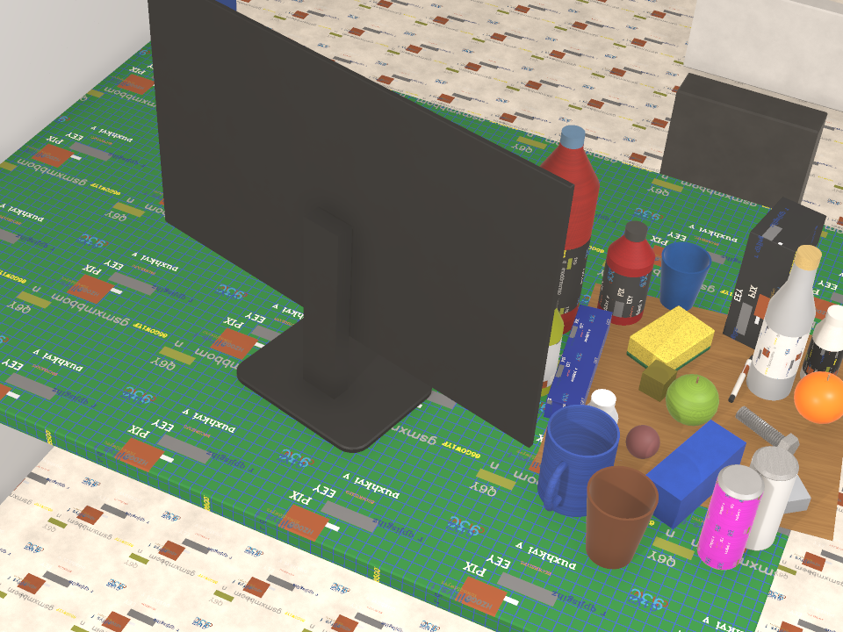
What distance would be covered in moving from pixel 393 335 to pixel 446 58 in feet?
6.835

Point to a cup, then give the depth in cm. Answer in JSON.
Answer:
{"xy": [619, 500], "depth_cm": 168.0}

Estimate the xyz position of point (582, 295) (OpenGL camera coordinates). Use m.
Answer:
(0.230, 0.029, -2.032)

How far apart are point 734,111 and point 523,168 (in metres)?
1.739

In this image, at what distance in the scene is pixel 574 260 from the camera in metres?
1.878

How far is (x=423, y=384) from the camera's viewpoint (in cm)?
186.7

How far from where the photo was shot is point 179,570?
95.78 inches

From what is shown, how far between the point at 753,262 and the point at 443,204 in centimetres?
53.9

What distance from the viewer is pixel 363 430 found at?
70.84 inches

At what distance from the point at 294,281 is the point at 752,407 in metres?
0.626

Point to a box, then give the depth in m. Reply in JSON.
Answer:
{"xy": [768, 265], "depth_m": 1.875}

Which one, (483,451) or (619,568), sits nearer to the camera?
(619,568)

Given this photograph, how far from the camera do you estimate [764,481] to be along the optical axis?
5.323ft

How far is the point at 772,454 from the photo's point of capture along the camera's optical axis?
5.376 ft

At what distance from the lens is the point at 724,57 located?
3.657 meters

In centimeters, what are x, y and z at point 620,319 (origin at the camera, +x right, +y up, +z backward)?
(27.6, -0.4, -198.1)

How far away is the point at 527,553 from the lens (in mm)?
1681

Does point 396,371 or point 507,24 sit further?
point 507,24

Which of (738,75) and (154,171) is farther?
(738,75)
